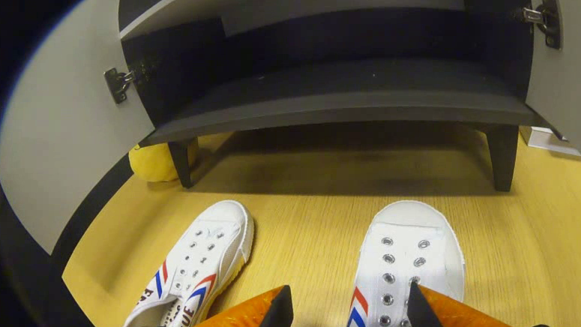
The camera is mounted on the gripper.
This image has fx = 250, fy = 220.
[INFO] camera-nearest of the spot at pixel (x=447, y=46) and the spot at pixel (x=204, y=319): The spot at pixel (x=204, y=319)
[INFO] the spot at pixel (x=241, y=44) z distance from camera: 413 millimeters
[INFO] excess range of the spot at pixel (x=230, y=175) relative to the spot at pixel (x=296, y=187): 63 millimeters
